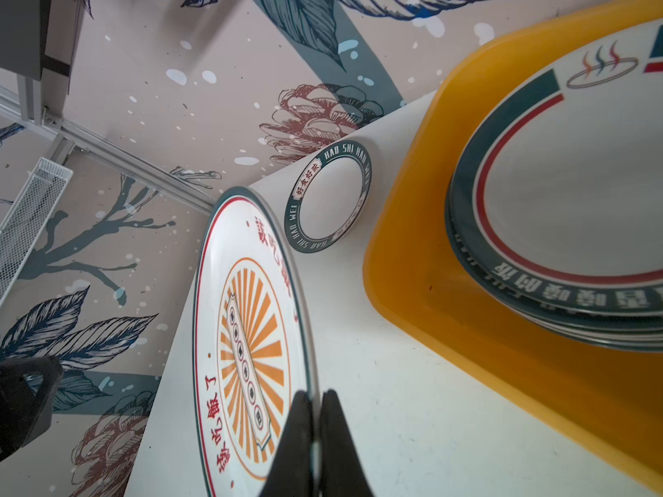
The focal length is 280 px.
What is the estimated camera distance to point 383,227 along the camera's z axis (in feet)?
0.859

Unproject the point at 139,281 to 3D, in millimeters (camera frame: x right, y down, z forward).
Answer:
(-496, 79, 691)

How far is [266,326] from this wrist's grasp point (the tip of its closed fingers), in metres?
0.058

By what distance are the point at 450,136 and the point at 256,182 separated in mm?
474

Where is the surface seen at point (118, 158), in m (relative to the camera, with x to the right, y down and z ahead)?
(-0.531, -0.211, 0.659)

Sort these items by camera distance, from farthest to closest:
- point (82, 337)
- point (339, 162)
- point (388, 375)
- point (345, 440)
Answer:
point (82, 337), point (339, 162), point (388, 375), point (345, 440)

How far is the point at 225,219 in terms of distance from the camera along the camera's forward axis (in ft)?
0.577

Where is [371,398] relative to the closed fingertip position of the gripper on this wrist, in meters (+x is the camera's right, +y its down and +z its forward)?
(0.046, 0.094, 0.194)

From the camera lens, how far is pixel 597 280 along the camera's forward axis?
0.170 meters

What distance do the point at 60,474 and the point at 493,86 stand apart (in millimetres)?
970

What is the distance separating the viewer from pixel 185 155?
64.9 cm

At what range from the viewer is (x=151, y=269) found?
2.339ft

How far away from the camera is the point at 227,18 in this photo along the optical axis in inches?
14.04

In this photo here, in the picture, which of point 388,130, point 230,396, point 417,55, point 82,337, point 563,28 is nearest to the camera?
point 230,396

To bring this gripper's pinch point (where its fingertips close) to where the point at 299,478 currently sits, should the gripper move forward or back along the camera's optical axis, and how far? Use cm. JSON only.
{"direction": "back", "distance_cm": 3.4}

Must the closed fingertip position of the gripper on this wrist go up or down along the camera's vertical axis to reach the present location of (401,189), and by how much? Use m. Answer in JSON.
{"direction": "up", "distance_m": 0.101}

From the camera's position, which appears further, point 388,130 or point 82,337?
point 82,337

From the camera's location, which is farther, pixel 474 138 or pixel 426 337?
pixel 474 138

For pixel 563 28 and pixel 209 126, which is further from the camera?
pixel 209 126

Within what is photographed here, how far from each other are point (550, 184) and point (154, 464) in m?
0.738

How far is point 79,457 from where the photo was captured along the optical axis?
58.0 centimetres

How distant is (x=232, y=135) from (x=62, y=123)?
1.305 ft

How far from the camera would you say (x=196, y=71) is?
43.6 centimetres

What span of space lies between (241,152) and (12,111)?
466 millimetres

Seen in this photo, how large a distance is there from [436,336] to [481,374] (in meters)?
0.038

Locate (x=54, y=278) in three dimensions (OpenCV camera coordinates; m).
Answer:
(-0.607, 0.061, 0.573)

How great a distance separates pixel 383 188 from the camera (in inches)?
14.85
